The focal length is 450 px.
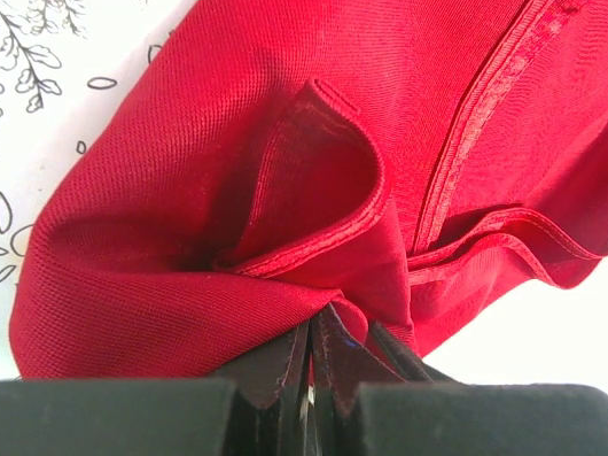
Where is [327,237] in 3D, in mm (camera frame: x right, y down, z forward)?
(6, 2, 113)

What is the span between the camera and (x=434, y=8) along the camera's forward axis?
4.43 inches

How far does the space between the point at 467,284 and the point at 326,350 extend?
0.132 metres

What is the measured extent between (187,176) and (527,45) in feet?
0.380

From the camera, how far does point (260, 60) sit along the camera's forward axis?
0.293 feet

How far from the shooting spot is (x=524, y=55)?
144 mm

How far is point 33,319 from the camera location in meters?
0.082

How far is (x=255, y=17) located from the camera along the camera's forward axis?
85mm

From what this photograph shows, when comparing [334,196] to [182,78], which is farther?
[334,196]

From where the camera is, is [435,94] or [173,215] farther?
[435,94]

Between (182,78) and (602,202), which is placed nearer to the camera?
(182,78)

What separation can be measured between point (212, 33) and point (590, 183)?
20.8cm

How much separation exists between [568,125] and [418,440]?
20.1 centimetres

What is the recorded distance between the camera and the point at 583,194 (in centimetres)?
22.0

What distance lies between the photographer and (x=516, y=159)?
0.594 feet

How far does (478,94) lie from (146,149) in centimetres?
10.6

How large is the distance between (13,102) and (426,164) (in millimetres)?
114

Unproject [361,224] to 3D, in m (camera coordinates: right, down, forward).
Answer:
(0.015, -0.001, 0.118)

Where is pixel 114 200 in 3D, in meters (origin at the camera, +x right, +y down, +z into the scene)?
(-0.035, -0.005, 0.084)

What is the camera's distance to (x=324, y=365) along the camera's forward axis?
3.37 inches

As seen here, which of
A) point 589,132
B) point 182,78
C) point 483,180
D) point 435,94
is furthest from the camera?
point 589,132

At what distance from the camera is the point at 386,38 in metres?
0.107

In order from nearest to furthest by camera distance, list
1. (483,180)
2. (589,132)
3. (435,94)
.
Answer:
(435,94)
(483,180)
(589,132)
